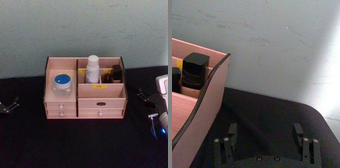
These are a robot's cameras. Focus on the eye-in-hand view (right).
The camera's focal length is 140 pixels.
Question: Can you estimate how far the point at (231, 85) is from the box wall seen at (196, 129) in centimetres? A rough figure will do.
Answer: Estimated: 24 cm.

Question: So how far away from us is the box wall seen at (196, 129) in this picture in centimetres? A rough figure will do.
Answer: About 19 cm.

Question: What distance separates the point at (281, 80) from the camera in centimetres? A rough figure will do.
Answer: 42 cm.

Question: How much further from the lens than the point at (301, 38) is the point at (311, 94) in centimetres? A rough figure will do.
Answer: That's about 9 cm.

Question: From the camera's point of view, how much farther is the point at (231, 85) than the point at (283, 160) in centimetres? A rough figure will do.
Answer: Something like 32 cm.

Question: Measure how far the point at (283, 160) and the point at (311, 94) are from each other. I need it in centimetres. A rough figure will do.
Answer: They're about 38 cm apart.

